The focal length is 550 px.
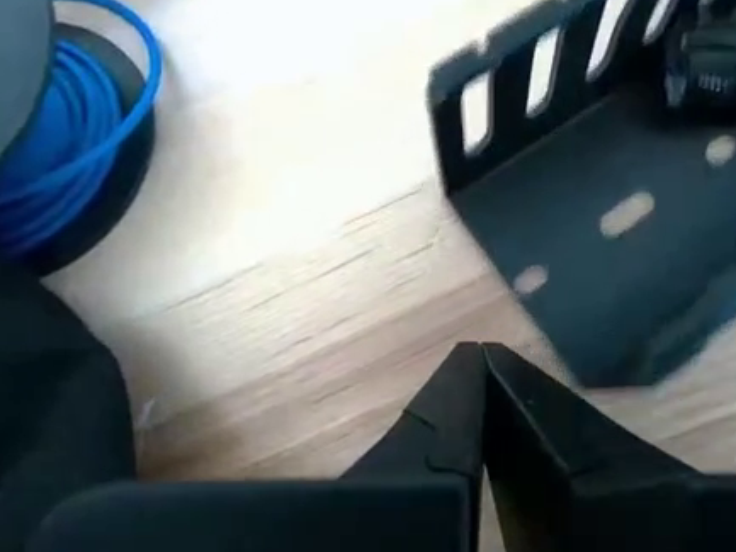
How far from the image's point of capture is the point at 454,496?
3.5 cm

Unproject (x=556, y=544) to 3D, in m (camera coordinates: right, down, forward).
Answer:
(0.022, 0.031, 0.061)

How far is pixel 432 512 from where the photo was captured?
0.035 m

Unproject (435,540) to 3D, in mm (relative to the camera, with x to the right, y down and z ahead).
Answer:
(5, 17, 36)

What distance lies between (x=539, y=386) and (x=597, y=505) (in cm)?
3.1

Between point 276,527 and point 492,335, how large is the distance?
0.240 ft

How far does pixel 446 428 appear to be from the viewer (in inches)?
2.71

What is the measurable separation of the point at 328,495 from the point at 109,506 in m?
0.014

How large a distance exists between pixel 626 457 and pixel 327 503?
40 millimetres

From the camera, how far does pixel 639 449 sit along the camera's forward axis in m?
0.062

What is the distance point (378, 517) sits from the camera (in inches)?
1.40

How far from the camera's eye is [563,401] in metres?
0.075

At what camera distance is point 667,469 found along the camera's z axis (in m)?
0.057

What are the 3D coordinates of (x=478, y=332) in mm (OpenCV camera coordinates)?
(21, 11, 104)

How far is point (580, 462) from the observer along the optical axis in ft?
0.194

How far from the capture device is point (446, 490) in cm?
3.5
